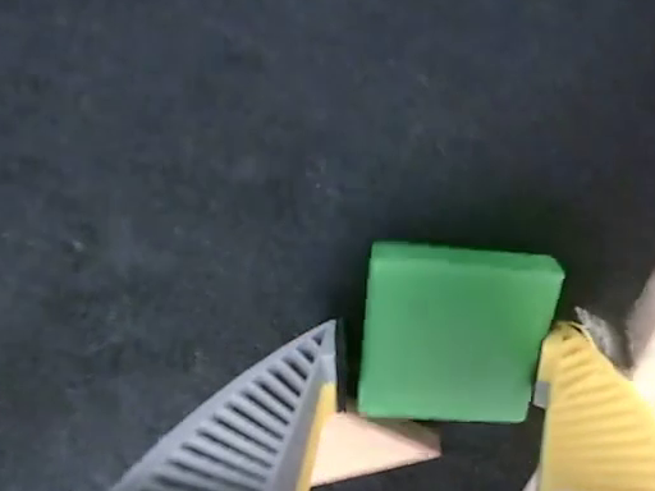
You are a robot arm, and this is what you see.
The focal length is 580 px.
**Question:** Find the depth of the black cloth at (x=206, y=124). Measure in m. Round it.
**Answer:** 0.10 metres

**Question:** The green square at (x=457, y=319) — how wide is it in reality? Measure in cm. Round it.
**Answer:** 3 centimetres

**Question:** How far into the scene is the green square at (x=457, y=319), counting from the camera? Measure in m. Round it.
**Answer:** 0.11 metres

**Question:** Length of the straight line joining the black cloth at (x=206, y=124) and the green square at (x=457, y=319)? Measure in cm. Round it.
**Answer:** 6 centimetres

